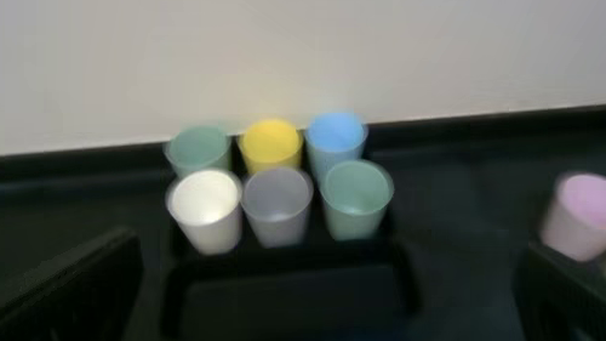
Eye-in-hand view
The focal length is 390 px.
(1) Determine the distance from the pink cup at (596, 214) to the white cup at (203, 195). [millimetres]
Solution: I get 450 mm.
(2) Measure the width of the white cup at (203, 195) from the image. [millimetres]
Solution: Around 76 mm, I'd say.
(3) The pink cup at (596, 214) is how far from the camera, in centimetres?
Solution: Depth: 44.4 cm.
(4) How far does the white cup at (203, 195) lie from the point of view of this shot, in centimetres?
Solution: It's 44.9 cm away.
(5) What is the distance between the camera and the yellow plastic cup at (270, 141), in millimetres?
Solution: Estimated at 513 mm.
